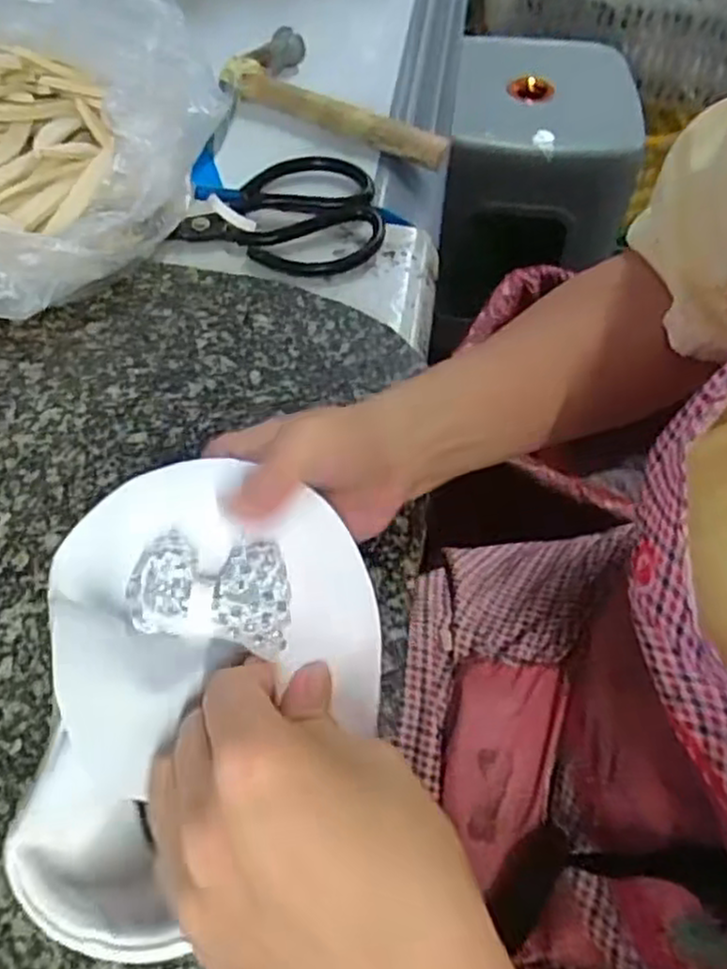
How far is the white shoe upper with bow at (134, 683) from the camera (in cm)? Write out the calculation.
Opposite edges: (184, 461), (184, 956)
Physical span across the view: about 16.8 cm
Span in pixels = 956 - 461 = 495 px
Focal length: about 730 px
Depth = focal length * physical span / span in pixels = 730 * 16.8 / 495 = 24.8 cm
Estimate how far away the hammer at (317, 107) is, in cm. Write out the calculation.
Opposite edges: (233, 58), (432, 169)
Physical span across the view: about 16.9 cm
Span in pixels = sqrt((432 - 233)^2 + (169 - 58)^2) = 228 px
Depth = focal length * physical span / span in pixels = 730 * 16.9 / 228 = 54.1 cm
